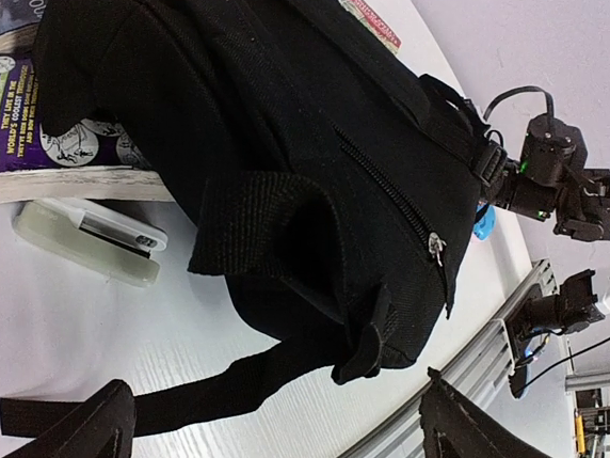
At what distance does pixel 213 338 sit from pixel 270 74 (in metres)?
0.206

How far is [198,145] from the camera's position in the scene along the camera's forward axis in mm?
142

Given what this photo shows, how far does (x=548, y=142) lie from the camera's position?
0.294 meters

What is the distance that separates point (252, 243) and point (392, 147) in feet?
0.437

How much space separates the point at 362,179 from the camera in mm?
162

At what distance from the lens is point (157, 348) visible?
0.237 metres

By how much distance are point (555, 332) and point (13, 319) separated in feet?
2.325

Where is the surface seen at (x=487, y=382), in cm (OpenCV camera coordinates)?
(26.3, 21.9, 44.5)

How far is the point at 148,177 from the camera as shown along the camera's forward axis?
22.4 cm

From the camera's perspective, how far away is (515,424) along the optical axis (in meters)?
0.478

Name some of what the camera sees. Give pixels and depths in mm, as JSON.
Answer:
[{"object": "purple book", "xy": [23, 116], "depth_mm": 181}, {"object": "loose black strap", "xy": [218, 394], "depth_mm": 151}]

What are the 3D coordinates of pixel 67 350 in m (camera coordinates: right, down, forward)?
(-0.158, 0.084, 0.199)

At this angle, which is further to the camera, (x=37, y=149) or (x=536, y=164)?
(x=536, y=164)

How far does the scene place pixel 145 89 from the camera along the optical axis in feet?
0.451

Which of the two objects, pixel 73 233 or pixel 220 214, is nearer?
pixel 220 214

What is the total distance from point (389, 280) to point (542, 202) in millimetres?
300

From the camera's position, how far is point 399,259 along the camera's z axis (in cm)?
15.7

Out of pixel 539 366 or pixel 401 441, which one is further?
pixel 539 366
